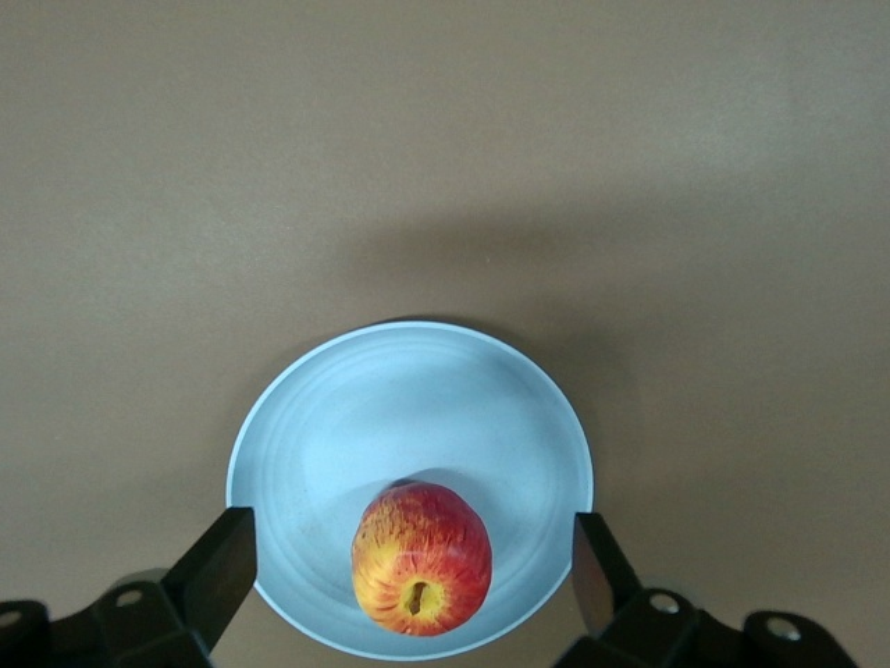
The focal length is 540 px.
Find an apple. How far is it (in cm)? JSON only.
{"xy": [422, 549], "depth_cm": 25.7}
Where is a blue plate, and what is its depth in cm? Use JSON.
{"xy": [434, 402], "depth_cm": 30.3}
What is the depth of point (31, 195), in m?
0.275
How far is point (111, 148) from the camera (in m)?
0.273
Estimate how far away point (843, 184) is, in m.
0.303
